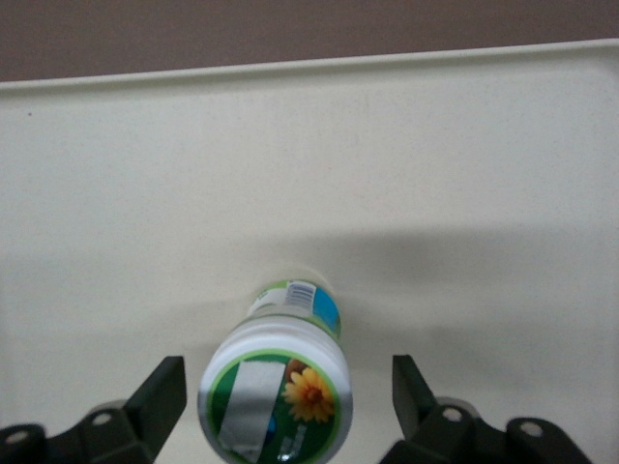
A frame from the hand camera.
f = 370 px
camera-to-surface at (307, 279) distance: 20.7 centimetres
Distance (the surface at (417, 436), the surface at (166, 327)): 16.5 centimetres
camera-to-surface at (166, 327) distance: 21.2 centimetres
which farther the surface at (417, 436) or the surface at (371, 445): the surface at (371, 445)
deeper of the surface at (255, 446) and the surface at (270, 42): the surface at (270, 42)
